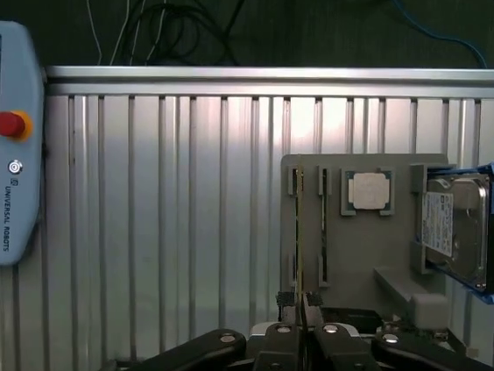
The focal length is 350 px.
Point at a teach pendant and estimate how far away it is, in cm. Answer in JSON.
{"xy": [13, 141], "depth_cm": 41.2}
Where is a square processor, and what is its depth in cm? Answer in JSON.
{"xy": [370, 191], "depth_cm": 41.7}
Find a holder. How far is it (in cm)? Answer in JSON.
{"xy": [347, 255], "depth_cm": 43.4}
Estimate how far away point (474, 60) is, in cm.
127.0
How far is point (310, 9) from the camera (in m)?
1.256
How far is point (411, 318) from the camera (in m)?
0.309
